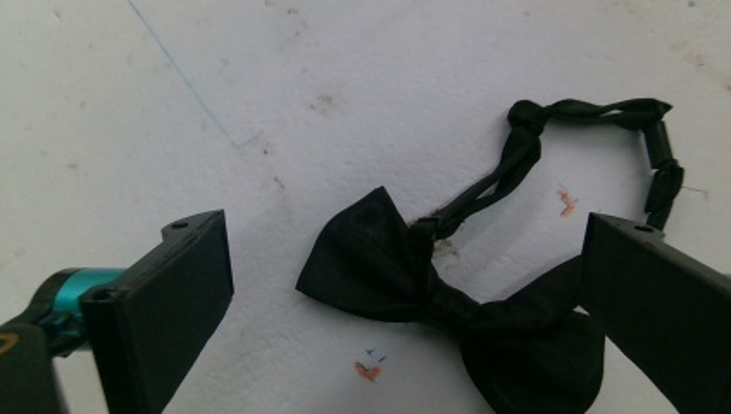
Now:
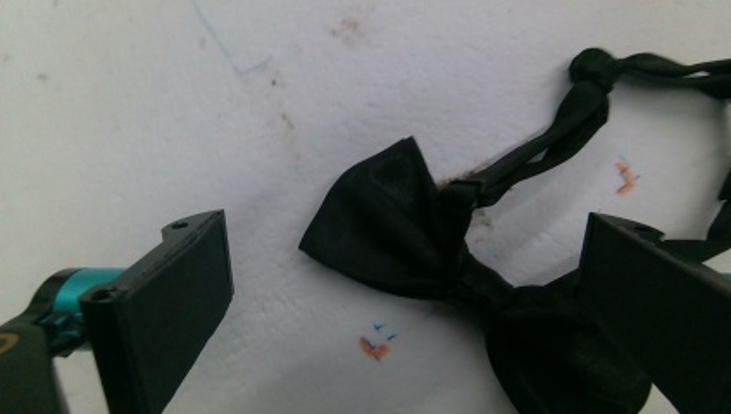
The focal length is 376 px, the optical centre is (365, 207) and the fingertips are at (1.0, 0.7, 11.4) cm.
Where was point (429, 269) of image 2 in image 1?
[405, 295]
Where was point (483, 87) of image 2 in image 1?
[439, 138]
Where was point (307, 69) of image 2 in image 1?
[293, 138]
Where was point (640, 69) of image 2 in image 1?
[563, 114]
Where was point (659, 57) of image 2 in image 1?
[579, 102]
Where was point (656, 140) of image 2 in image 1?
[586, 168]
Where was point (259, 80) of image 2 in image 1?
[253, 151]
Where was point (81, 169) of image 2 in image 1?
[107, 240]
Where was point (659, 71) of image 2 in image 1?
[578, 114]
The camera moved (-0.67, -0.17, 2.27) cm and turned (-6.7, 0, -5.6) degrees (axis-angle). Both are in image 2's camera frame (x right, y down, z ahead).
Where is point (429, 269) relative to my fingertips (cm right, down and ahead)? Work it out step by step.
Match in image 1: (405, 295)
Lens distortion: small
With the camera's turn undone = (405, 295) rotated by (6.7, 0, 5.6) degrees = (398, 253)
Parallax in x = 398 - 429 = -31 px
Pixels from centre = 398 - 365 = 33 px
Depth = (focal length * move right - pixels from centre * move ahead) / parallax = (376 * (-0.67) - 33 * 2.27) / (-31) = (-251.92 - 74.91) / (-31) = -326.83 / (-31) = 10.5 cm
Right of the camera = (x - centre x) * depth / focal length = (429 - 365) * 10.5 / 376 = 1.8 cm
Down from the camera = (y - centre y) * depth / focal length = (269 - 207) * 10.5 / 376 = 1.7 cm
Offset = (right, down, depth) - fingertips = (1.8, 1.7, 10.5) - (1.0, 0.7, 11.4) = (0.8, 1.0, -0.9) cm
Between the fingers? yes
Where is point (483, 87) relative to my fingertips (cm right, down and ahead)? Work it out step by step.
Match in image 1: (439, 138)
Lens distortion: small
With the camera's turn undone = (439, 138) rotated by (6.7, 0, 5.6) degrees = (450, 99)
Parallax in x = 450 - 483 = -33 px
Pixels from centre = 450 - 365 = 85 px
Depth = (focal length * move right - pixels from centre * move ahead) / parallax = (376 * (-0.67) - 85 * 2.27) / (-33) = (-251.92 - 192.95) / (-33) = -444.87 / (-33) = 13.5 cm
Right of the camera = (x - centre x) * depth / focal length = (483 - 365) * 13.5 / 376 = 4.2 cm
Down from the camera = (y - centre y) * depth / focal length = (87 - 207) * 13.5 / 376 = -4.3 cm
Offset = (right, down, depth) - fingertips = (4.2, -4.3, 13.5) - (1.0, 0.7, 11.4) = (3.2, -5.0, 2.1) cm
Between the fingers? no
